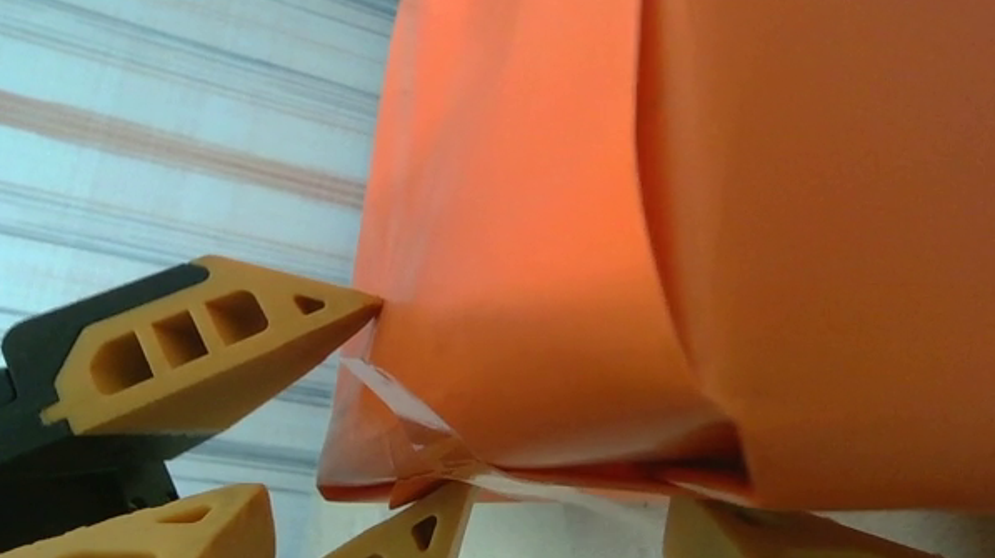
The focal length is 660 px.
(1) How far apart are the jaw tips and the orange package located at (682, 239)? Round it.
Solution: 6cm
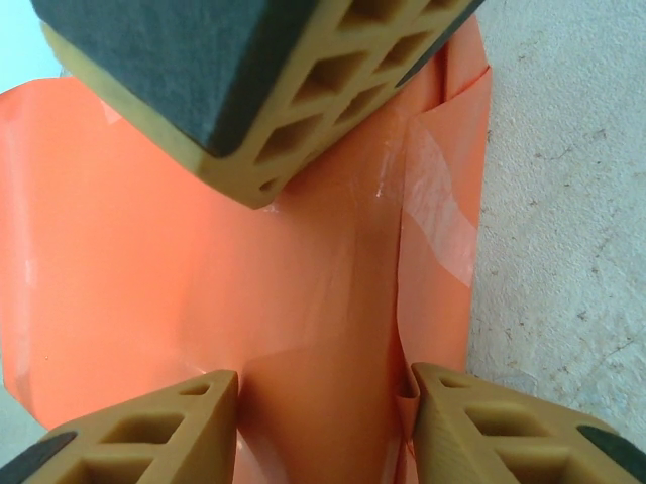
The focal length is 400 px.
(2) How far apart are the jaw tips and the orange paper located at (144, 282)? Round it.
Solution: 6cm
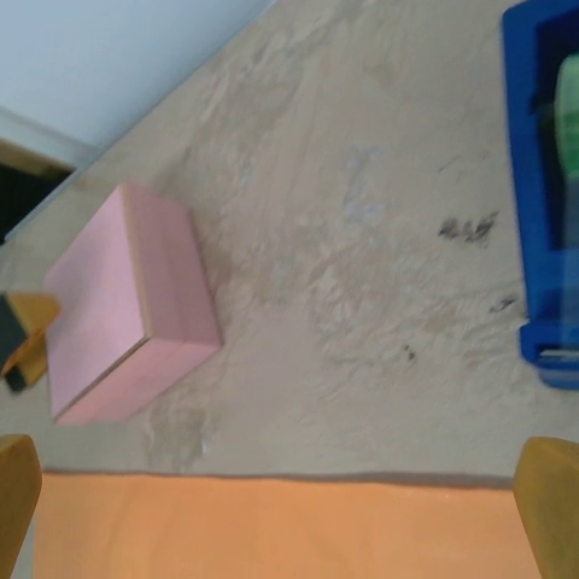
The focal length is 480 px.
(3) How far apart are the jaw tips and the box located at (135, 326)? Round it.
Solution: 25cm
